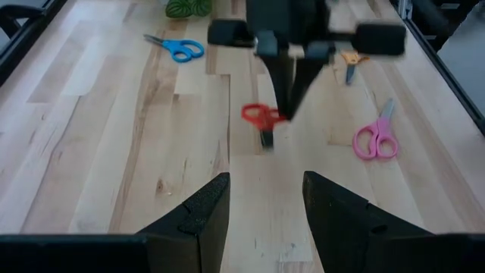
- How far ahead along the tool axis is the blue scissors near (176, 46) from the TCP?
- 37.2 centimetres from the fingertips.
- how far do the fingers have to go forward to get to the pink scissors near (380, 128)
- About 23.2 centimetres.
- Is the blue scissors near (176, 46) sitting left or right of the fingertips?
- Left for the blue scissors near (176, 46).
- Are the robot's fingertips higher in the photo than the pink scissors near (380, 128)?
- Nope.
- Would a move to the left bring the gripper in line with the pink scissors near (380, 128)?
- Nope
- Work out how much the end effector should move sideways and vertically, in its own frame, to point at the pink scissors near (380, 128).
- Move the gripper 17.9 centimetres to the right and 4.8 centimetres down.
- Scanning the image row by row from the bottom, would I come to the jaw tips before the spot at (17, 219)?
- Nope.
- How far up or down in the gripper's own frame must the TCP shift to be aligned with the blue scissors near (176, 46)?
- The TCP, moving up or down in the tool frame to center on the blue scissors near (176, 46), needs to go 6.1 centimetres up.
